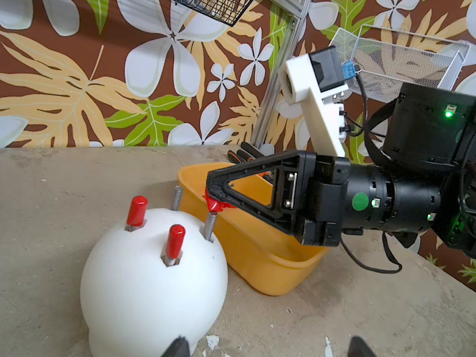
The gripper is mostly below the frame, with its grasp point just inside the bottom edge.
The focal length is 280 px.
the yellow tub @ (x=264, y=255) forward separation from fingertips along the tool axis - 205 mm.
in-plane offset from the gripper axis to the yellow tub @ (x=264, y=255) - Left 8 mm / down 123 mm.
